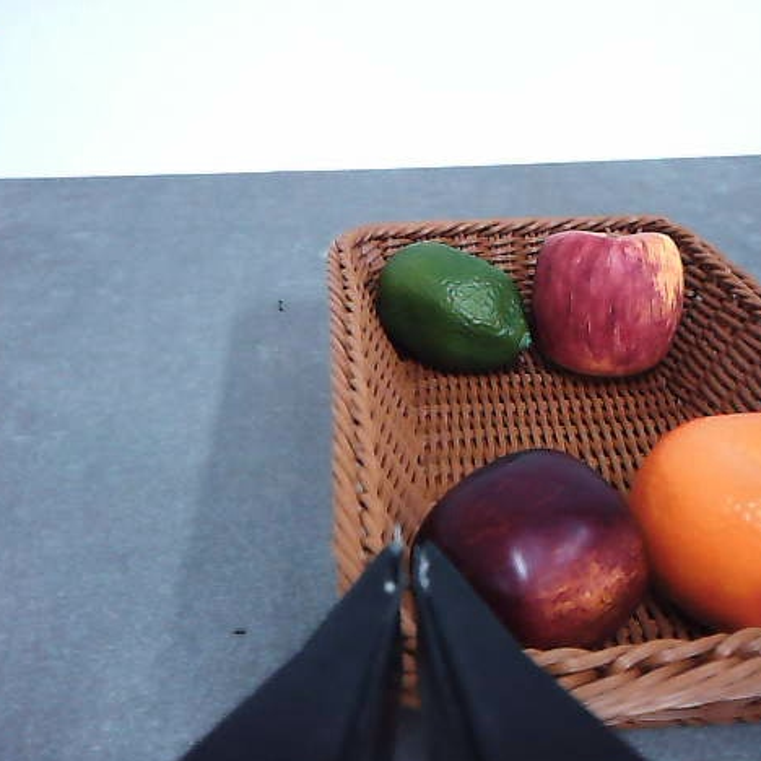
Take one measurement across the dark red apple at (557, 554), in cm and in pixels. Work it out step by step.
Actual size ~ 5.8 cm
Endpoints: (476, 472), (623, 621)
Size in pixels = sqrt((623 - 476)**2 + (621 - 472)**2) = 209 px
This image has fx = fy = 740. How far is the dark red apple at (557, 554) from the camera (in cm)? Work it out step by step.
Depth = focal length * actual size / size in pixels = 740 * 5.8 / 209 = 20.5 cm
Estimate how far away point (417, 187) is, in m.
0.661
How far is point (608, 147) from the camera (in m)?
0.723
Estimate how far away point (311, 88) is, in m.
0.659
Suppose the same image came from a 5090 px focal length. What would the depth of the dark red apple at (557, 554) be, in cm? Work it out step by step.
Depth = focal length * actual size / size in pixels = 5090 * 5.8 / 209 = 141.3 cm
